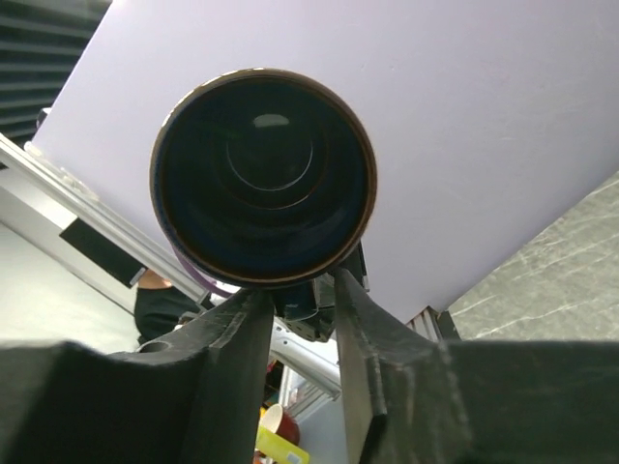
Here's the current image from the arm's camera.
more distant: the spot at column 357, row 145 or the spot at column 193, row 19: The spot at column 193, row 19
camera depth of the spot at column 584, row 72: 0.64 meters
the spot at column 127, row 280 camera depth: 0.94 meters
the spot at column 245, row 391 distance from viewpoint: 0.10 meters
